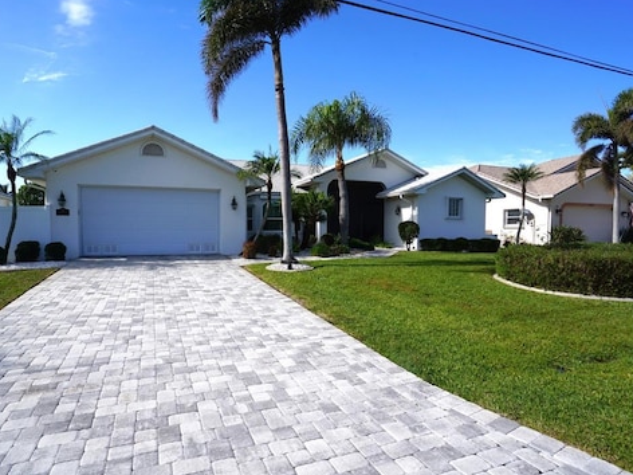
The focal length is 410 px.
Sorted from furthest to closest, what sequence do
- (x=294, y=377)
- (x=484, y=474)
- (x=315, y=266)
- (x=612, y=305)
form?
(x=315, y=266), (x=612, y=305), (x=294, y=377), (x=484, y=474)

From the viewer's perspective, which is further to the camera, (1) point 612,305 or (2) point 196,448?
(1) point 612,305

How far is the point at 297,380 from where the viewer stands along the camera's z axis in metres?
4.29

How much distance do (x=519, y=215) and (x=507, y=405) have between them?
25.5 meters

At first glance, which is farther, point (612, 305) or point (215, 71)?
point (215, 71)

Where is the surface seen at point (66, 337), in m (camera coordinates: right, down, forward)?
(-3.48, 1.39, 5.64)

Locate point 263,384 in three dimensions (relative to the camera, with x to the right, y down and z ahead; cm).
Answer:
(-55, 151, 418)

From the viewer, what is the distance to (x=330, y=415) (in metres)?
3.54

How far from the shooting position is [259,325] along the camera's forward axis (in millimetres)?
6463

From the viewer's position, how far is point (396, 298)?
835cm

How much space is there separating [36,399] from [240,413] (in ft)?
6.41

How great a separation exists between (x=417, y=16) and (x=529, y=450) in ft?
25.8

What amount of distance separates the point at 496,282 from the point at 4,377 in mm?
9940

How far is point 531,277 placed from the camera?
9.63 m

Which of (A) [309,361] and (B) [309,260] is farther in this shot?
(B) [309,260]

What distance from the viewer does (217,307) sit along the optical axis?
757 centimetres

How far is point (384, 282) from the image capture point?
10.1 metres

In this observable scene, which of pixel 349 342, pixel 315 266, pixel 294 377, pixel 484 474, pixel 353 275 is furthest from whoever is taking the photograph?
pixel 315 266

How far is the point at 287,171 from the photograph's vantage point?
482 inches

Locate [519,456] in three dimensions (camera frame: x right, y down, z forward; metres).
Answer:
(1.46, 1.58, 2.93)

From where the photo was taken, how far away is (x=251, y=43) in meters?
12.7

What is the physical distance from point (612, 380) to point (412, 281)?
6.10m

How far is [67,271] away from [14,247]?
4.40 m
